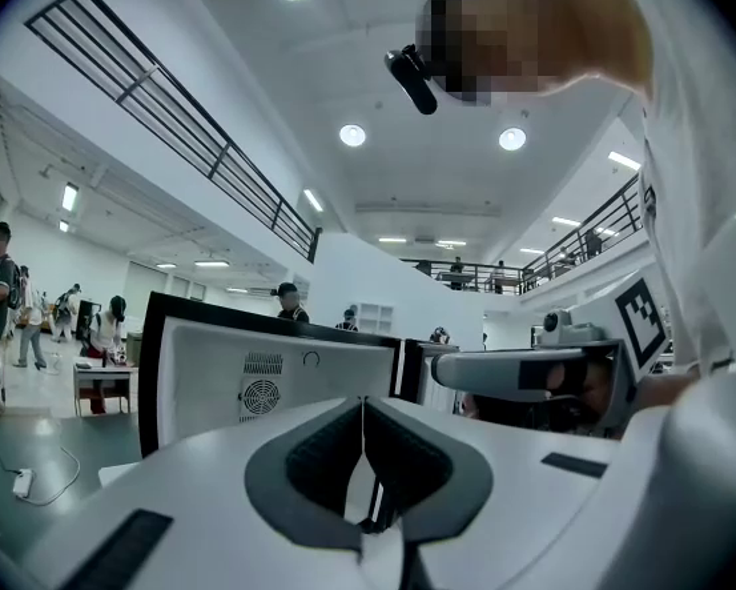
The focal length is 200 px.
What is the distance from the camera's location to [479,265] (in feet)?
16.970

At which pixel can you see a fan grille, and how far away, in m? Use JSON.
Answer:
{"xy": [260, 397], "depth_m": 0.379}

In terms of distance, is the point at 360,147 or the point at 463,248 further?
the point at 463,248

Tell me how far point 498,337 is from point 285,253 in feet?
18.561

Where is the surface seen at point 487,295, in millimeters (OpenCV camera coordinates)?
(3124, -7, 4826)

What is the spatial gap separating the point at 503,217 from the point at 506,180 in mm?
1345

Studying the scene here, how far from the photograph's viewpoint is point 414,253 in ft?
20.326

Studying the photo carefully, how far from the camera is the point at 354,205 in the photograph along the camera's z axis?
5496 mm

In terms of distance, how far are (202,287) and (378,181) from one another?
546.1 cm

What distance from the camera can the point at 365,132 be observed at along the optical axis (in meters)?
3.259

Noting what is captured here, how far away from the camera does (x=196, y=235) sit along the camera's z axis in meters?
2.598

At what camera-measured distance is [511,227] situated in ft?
16.439

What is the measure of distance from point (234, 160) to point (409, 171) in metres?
3.473

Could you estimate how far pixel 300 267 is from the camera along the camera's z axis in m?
4.090

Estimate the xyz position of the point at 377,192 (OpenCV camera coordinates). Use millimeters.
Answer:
(253, -2651, 4860)

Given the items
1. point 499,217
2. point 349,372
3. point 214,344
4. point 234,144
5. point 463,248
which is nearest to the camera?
point 214,344

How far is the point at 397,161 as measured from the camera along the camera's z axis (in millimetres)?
3875

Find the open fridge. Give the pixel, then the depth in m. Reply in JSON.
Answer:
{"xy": [225, 381], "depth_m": 0.342}

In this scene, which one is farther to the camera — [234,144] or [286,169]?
[286,169]
